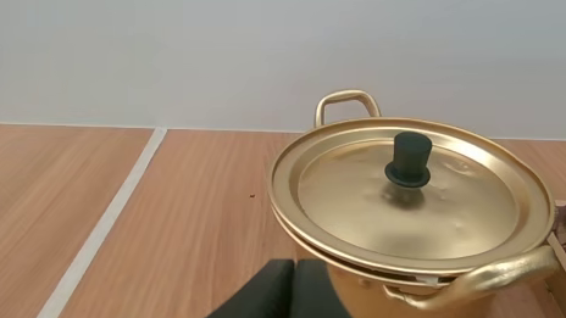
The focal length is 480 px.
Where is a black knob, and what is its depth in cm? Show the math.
Position in the image: (409, 159)
Endpoints: (406, 188), (410, 132)
Size in pixels = √((410 − 406)² + (188 − 132)²) = 56 px
Physical size ≈ 3.4 cm
Depth = focal length × physical size ÷ size in pixels = 480 × 3.4 ÷ 56 = 29.1 cm
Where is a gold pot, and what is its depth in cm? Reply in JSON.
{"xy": [412, 236], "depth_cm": 24.7}
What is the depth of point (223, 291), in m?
0.31
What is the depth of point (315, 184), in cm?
29.4
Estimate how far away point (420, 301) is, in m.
0.23
